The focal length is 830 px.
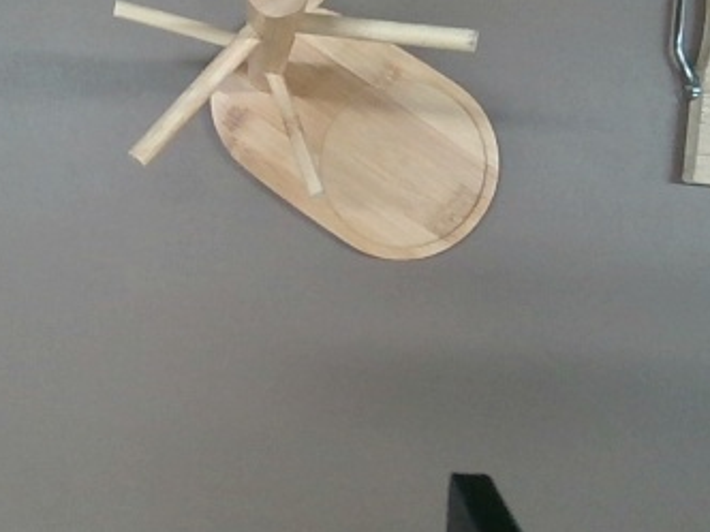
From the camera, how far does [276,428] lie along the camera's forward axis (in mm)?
618

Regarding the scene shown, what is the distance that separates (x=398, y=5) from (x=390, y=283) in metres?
0.202

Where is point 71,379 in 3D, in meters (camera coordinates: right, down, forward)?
(-0.208, 0.083, 0.594)

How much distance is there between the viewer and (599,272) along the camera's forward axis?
2.090 feet

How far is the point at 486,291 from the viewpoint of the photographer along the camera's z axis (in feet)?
2.058

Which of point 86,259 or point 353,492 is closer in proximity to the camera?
point 86,259

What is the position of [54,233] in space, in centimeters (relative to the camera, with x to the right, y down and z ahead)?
(-21.8, -2.3, 58.2)

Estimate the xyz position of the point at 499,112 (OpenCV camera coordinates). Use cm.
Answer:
(10.4, -11.3, 61.5)

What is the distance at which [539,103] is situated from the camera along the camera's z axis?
0.618m

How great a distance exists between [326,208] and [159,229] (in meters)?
0.122

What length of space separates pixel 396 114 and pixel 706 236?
0.816 ft

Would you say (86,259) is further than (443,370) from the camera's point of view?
No

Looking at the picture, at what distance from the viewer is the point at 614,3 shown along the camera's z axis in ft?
2.025

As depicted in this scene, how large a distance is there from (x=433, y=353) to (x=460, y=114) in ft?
0.577

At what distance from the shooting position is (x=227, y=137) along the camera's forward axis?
582 millimetres

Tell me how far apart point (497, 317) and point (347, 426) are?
0.136 m

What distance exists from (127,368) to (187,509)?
0.375 feet

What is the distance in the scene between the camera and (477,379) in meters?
0.634

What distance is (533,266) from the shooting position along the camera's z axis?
63.0 cm

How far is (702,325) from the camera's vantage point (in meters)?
0.651
